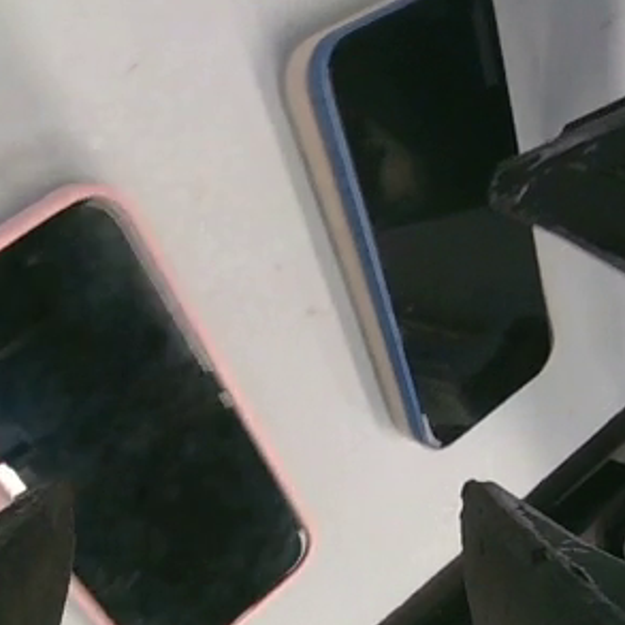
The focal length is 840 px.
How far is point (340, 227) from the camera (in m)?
0.268
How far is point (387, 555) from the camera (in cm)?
32.9
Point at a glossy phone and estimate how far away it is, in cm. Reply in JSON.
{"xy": [397, 92], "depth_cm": 24.9}
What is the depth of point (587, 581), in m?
0.097
